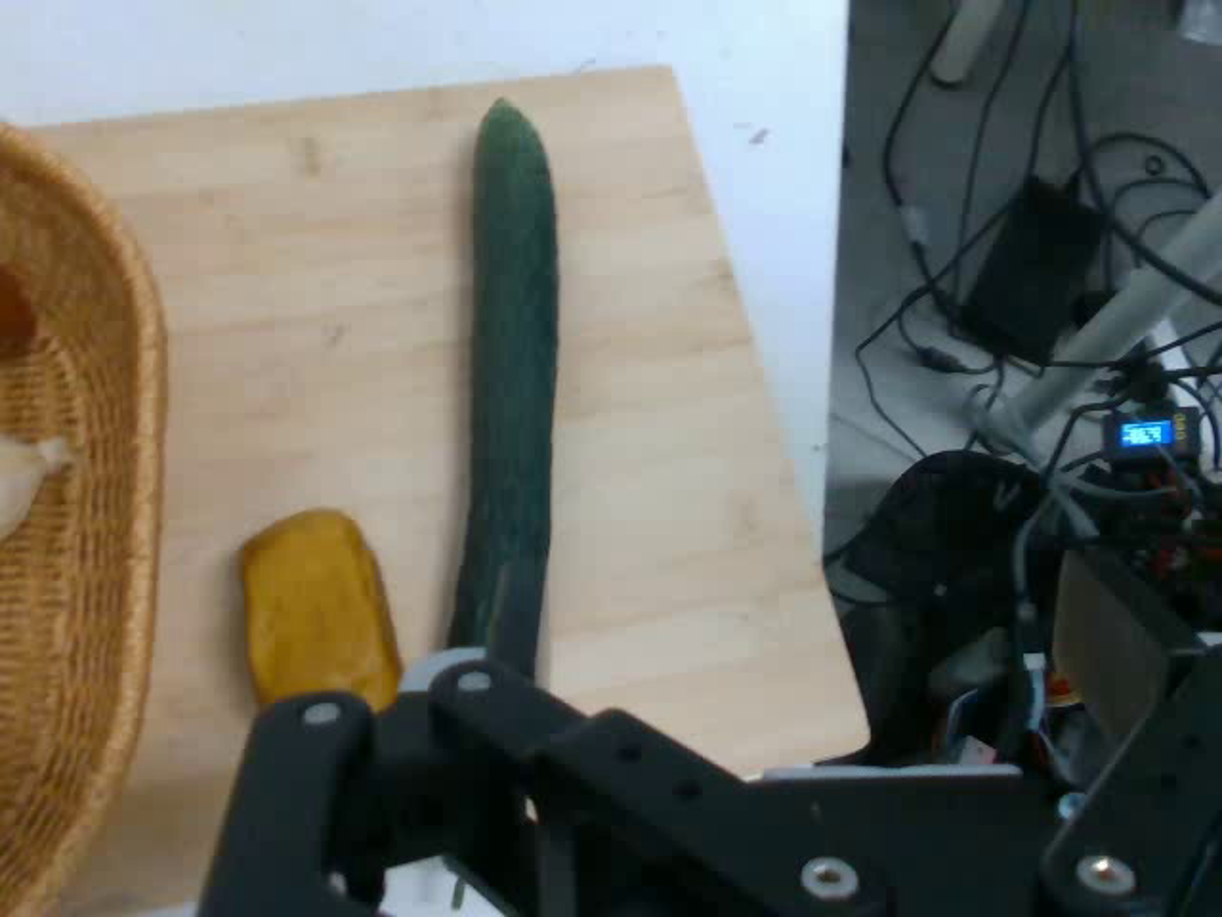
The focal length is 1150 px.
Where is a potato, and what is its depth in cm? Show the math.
Location: (316, 612)
Endpoints: (244, 620), (388, 605)
Size in the image = √((388 - 244)² + (620 - 605)²) = 145 px
True size ≈ 5.1 cm
Depth = focal length × true size / size in the image = 1150 × 5.1 / 145 = 40.4 cm
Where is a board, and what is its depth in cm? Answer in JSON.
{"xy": [650, 478], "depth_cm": 51.0}
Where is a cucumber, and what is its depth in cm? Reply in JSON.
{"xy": [512, 363], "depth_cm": 49.1}
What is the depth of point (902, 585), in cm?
100.9
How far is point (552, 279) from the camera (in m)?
0.51
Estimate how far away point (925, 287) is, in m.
1.30
